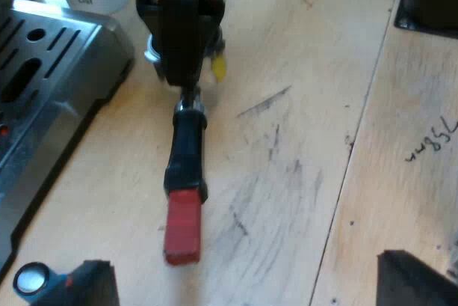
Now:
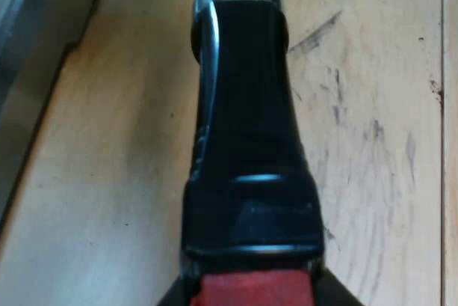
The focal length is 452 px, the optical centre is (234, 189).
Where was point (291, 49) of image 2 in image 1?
[249, 109]
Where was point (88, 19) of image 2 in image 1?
[118, 85]
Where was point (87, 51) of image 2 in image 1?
[113, 105]
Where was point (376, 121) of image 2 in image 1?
[297, 160]
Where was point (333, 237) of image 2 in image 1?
[247, 234]
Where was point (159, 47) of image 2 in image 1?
[160, 104]
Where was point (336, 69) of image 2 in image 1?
[278, 124]
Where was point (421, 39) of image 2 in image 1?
[347, 106]
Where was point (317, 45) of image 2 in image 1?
[268, 107]
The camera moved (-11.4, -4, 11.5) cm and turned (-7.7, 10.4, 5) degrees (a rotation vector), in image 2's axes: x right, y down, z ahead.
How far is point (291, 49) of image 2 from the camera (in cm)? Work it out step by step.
In image 1: (249, 109)
Lens distortion: small
Without the rotation = (249, 109) rotated by (7.7, -10.4, -5) degrees = (155, 46)
Shift in x = 155 − 291 = -136 px
Pixels from centre = 155 − 234 = -79 px
Depth = (focal length × move right − pixels from centre × move ahead) ÷ shift = (452 × (-11.4) − (-79) × 11.5) ÷ (-136) = (-5152.8 − (-908.5)) ÷ (-136) = -4244.3 ÷ (-136) = 31.2 cm
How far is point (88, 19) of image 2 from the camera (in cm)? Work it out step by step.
In image 1: (118, 85)
Lens distortion: small
Without the rotation = (118, 85) rotated by (7.7, -10.4, -5) degrees = (5, 24)
Shift in x = 5 − 88 = -83 px
Pixels from centre = 5 − 234 = -229 px
Depth = (focal length × move right − pixels from centre × move ahead) ÷ shift = (452 × (-11.4) − (-229) × 11.5) ÷ (-83) = (-5152.8 − (-2633.5)) ÷ (-83) = -2519.3 ÷ (-83) = 30.4 cm
